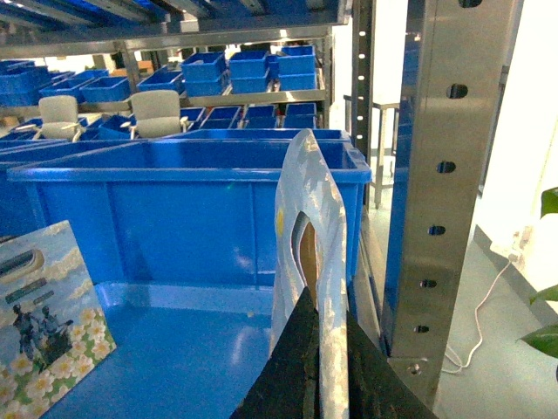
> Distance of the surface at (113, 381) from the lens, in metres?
0.348 m
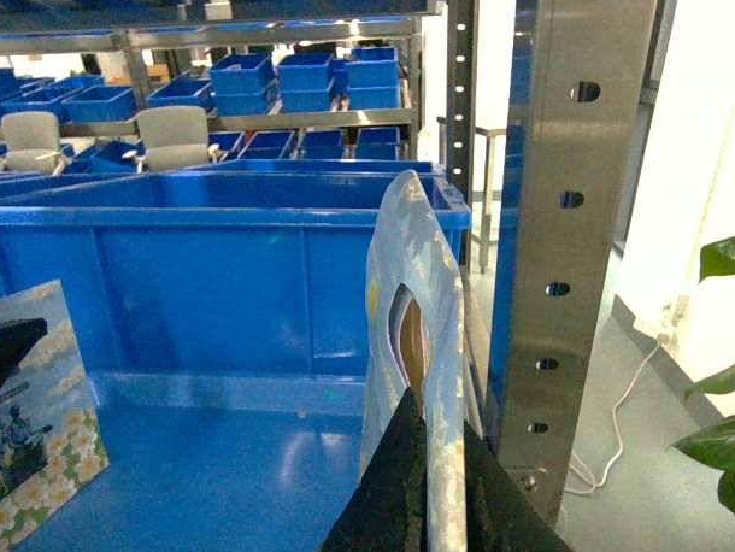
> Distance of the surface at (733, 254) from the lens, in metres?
0.818 m
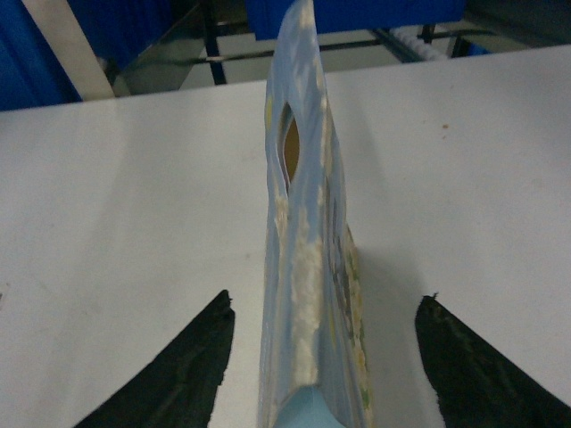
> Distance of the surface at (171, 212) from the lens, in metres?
0.272 m
